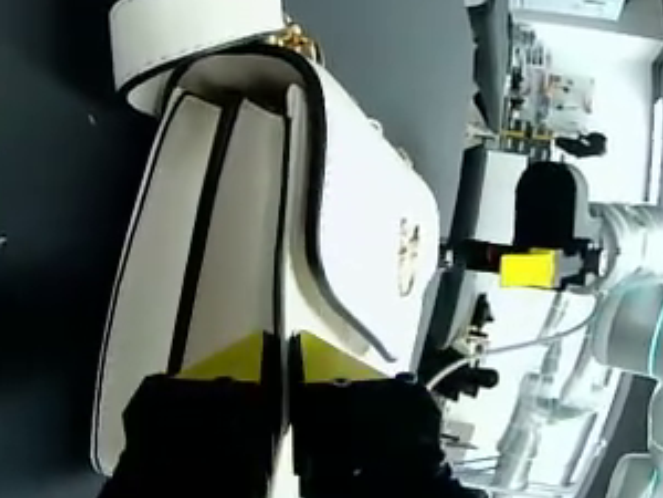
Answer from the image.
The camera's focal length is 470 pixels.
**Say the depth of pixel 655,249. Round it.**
Around 18 in.

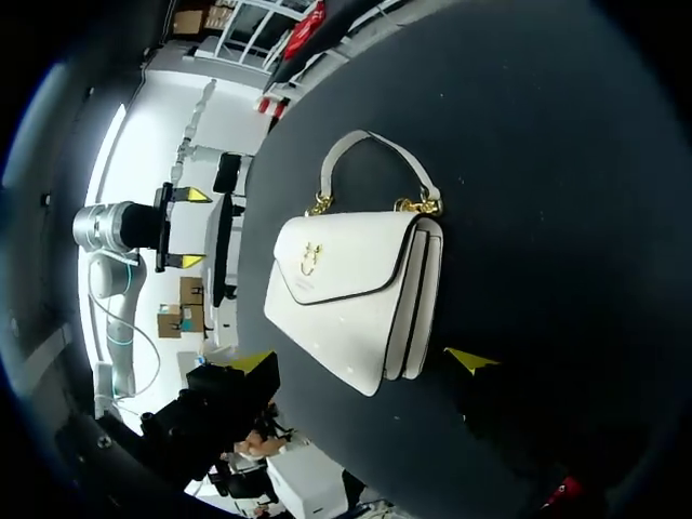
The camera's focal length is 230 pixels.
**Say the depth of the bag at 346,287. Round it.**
Around 6 in.

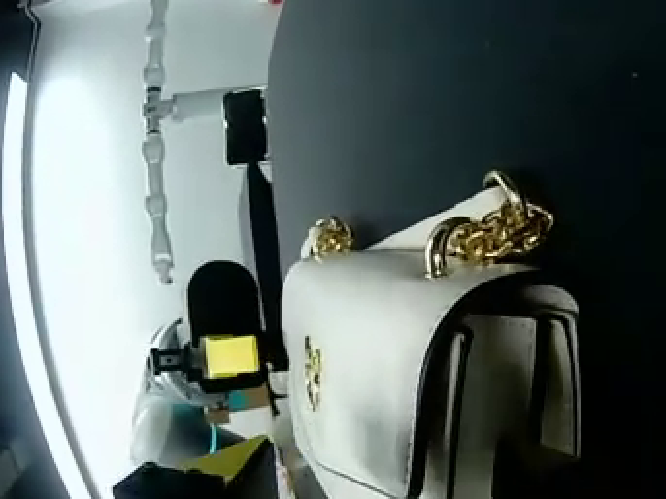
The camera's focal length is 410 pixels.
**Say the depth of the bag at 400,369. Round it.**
Around 4 in.

